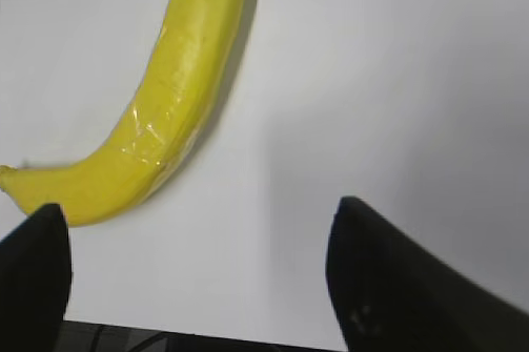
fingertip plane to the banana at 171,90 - 0.121 metres
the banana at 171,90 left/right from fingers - left by 0.011 metres
